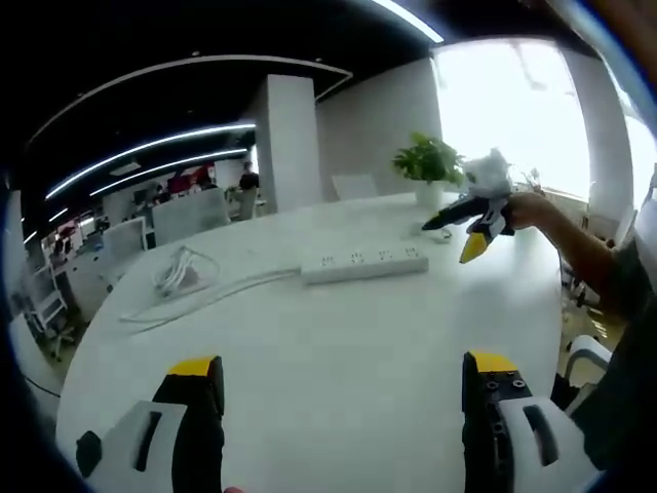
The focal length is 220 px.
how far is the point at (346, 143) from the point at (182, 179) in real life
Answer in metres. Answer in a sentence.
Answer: They're about 3.601 meters apart.
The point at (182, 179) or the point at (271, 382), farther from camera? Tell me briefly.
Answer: Looks like the point at (182, 179).
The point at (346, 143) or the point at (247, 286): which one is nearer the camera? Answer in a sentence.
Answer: That's the point at (247, 286).
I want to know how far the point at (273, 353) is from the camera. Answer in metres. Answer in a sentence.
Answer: I'd say 0.188 meters.
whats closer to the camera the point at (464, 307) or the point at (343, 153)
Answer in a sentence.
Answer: Pretty sure it's the point at (464, 307).
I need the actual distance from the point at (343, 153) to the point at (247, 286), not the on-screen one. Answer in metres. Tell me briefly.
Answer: About 3.323 meters apart.
